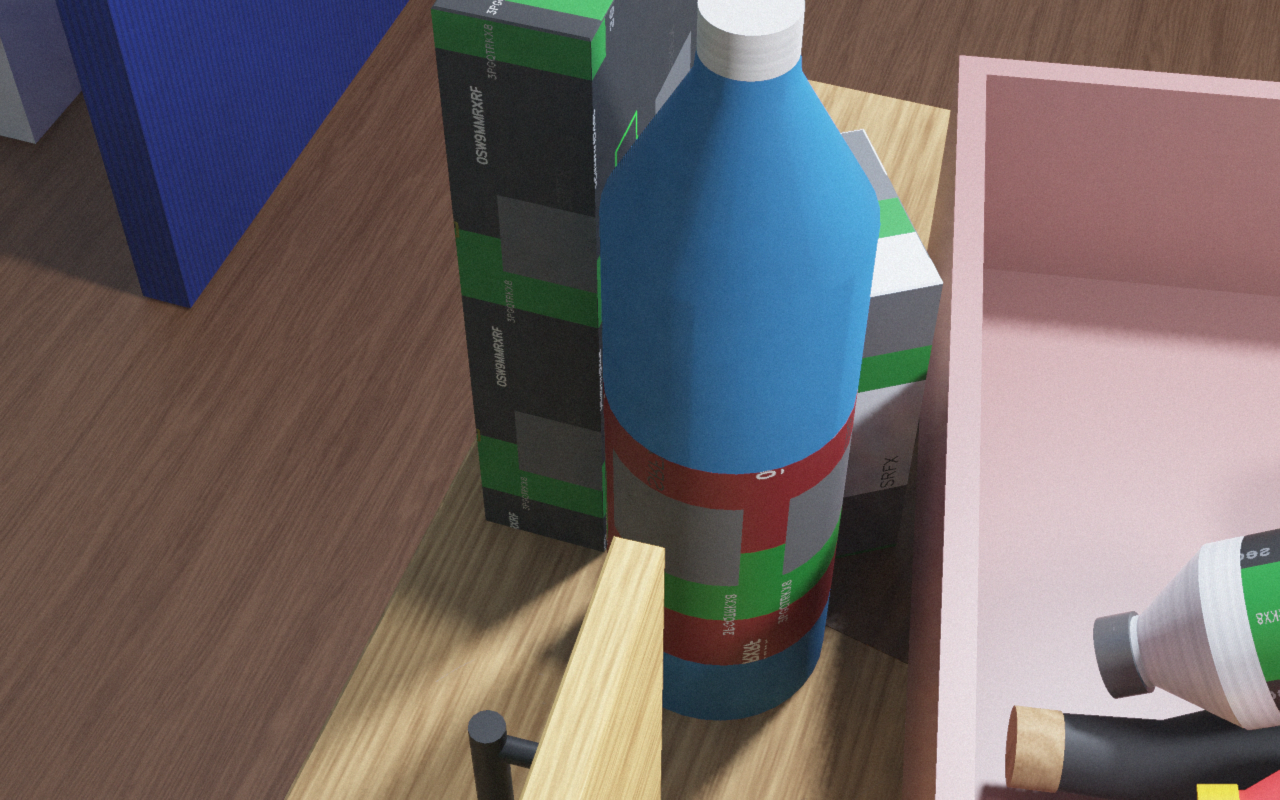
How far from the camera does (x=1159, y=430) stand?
2.633 feet

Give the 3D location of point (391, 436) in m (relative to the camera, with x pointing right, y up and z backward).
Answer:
(-0.243, -0.036, -1.754)

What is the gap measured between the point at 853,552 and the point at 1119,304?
0.661 ft

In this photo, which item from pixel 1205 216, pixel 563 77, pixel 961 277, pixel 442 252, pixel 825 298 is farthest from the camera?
pixel 442 252

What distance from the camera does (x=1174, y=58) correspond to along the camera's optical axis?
7.027ft

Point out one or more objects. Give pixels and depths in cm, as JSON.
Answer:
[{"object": "bottle", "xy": [736, 357], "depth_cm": 54.8}]

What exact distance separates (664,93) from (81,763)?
1063 mm

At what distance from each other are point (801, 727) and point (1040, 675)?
0.326 feet

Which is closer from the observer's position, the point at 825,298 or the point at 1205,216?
the point at 825,298

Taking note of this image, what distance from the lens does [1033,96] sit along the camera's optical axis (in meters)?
0.789

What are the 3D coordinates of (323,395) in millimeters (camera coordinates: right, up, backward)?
(-316, 4, -1789)

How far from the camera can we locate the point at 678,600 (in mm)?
651

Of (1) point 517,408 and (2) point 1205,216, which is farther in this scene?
(2) point 1205,216

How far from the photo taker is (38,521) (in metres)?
1.685

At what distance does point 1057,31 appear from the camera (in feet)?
7.141

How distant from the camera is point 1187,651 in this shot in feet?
2.017

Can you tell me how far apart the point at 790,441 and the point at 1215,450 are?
29.5 cm

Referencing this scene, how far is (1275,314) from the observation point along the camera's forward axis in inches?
33.46
